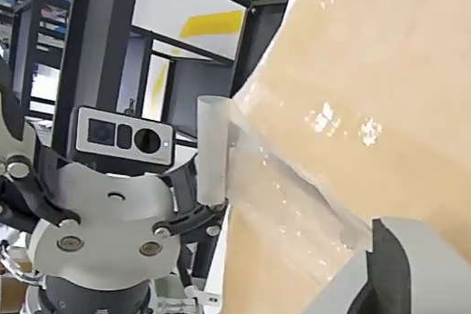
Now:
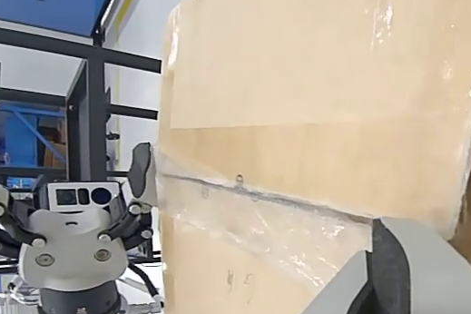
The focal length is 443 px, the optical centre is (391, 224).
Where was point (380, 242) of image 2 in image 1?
on the gripper
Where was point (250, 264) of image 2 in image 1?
out of view
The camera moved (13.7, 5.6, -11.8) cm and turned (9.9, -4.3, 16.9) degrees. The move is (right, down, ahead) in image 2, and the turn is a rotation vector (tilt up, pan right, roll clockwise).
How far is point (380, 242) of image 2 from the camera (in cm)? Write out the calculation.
In image 1: it moves with the camera, so can't triangulate
Depth ≈ 10.5 cm
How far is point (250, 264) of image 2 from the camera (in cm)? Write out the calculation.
In image 1: out of view, so can't triangulate
Depth ≈ 21.6 cm
